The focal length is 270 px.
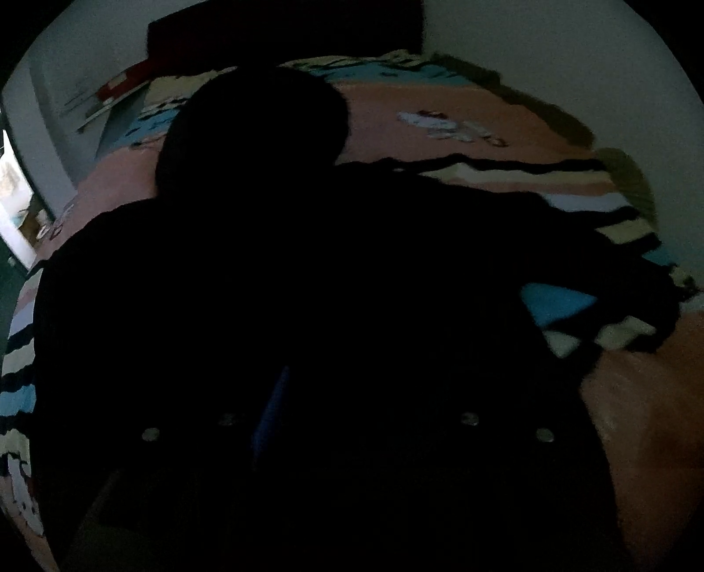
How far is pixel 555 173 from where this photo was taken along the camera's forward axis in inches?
15.99

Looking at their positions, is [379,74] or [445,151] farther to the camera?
[379,74]

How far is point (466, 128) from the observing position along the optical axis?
1.697 feet

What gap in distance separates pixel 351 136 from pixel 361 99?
0.278 metres

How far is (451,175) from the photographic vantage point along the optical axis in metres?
0.374

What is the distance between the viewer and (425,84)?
2.439ft

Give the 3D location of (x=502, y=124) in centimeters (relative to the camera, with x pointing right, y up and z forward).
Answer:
(43.0, 47.9, 54.7)

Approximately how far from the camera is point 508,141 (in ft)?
1.608

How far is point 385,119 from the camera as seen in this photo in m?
0.521

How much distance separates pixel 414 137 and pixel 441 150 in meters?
0.070

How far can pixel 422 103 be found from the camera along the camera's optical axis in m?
0.611

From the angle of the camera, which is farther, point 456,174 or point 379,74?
point 379,74

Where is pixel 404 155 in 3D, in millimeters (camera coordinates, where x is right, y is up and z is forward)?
(98, 247, 420)

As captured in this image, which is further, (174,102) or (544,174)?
(174,102)

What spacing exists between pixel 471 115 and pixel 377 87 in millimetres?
333

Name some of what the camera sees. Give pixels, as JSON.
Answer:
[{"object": "garment", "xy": [308, 286]}]

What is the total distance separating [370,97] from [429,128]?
0.260m

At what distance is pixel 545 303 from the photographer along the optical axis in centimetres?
20.2
